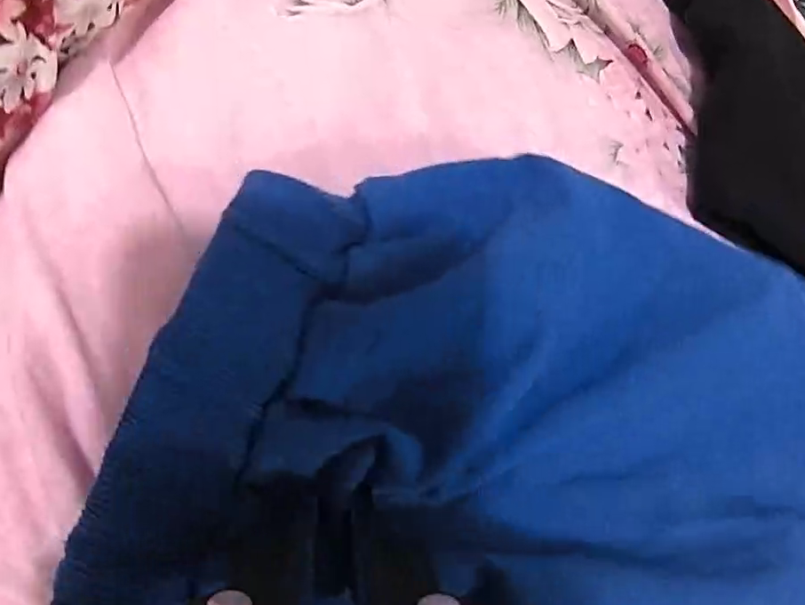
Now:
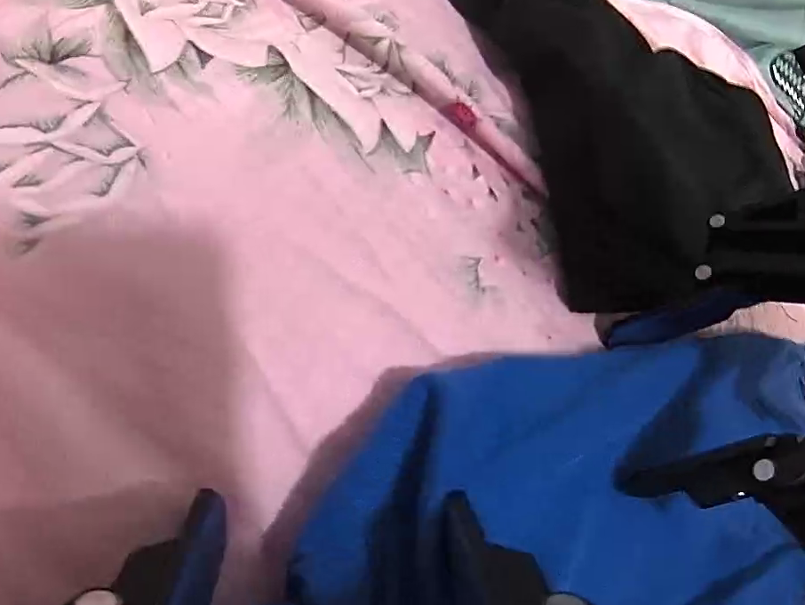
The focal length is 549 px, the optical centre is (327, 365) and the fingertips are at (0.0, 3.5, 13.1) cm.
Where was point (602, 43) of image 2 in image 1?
[776, 44]
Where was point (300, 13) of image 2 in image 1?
out of view
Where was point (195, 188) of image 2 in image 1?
[414, 24]
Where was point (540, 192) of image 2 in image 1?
[691, 131]
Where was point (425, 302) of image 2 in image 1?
[566, 146]
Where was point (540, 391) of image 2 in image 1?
[641, 229]
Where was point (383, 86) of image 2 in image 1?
[580, 21]
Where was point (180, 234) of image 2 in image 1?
[395, 43]
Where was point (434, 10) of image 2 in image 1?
out of view
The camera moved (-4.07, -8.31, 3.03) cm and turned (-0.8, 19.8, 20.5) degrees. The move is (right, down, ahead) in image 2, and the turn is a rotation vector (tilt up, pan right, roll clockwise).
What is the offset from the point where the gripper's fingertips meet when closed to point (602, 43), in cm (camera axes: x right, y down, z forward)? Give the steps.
In image 1: (776, 44)
Lens distortion: too large to triangulate
Estimated depth ≈ 21.1 cm
Right of the camera ≈ 13.6 cm
Down from the camera ≈ -15.9 cm
From the fingertips = (right, down, depth) − fingertips = (13.6, -15.9, 21.1) − (0.0, 3.5, 13.1) = (13.6, -19.4, 8.0) cm
Between the fingers? no
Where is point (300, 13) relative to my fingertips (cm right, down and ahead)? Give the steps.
In image 1: out of view, so can't triangulate
Estimated depth ≈ 19.5 cm
Right of the camera ≈ -1.1 cm
Down from the camera ≈ -14.7 cm
From the fingertips = (right, down, depth) − fingertips = (-1.1, -14.7, 19.5) − (0.0, 3.5, 13.1) = (-1.1, -18.2, 6.4) cm
Between the fingers? no
